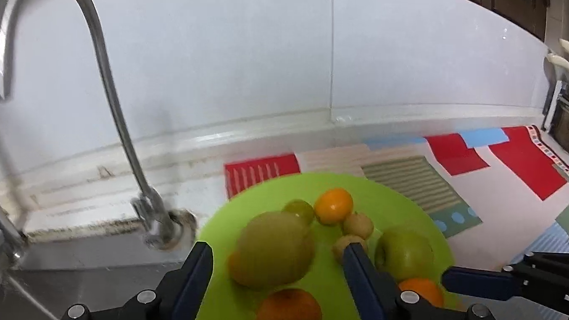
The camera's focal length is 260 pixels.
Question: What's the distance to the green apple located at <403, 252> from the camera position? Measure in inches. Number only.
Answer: 6.3

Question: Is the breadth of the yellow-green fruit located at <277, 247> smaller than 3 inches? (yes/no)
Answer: yes

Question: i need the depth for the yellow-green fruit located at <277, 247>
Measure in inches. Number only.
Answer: 6.1

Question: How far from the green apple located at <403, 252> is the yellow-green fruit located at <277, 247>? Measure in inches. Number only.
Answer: 3.5

